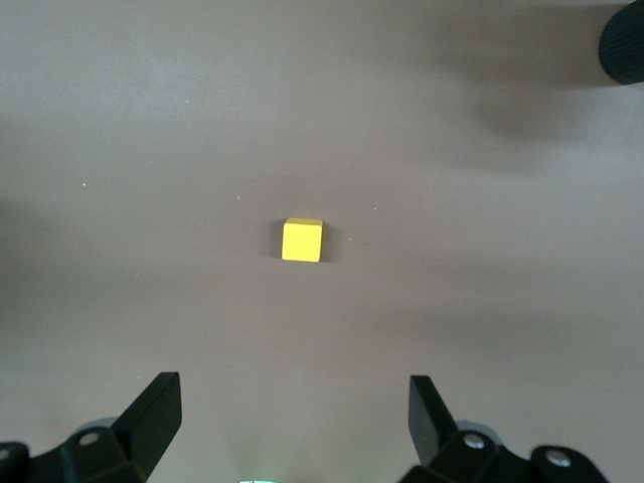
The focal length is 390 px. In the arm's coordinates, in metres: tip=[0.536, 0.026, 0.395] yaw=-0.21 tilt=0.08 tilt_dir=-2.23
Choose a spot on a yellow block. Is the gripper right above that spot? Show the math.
Yellow block: at (303, 239)
Spot straight below the gripper: (323, 232)
Offset right in the image ≈ -0.026 m
Offset up in the image ≈ -0.002 m
Image right, in the arm's axes = (cos(yaw), sin(yaw)) = (cos(-0.21), sin(-0.21)) = (0.978, -0.208)
Image up, in the arm's axes = (-sin(yaw), cos(yaw)) = (0.208, 0.978)
Move = offset right × image right + offset up × image up = -0.026 × (0.978, -0.208) + (-0.002) × (0.208, 0.978) = (-0.026, 0.003) m
Goal = tip + move = (0.536, 0.026) + (-0.026, 0.003) = (0.510, 0.029) m
Distance to move = √((-0.026)² + 0.003²) = 0.026 m
Lined up (within 0.02 m)? 0.026 ≥ 0.02, so no
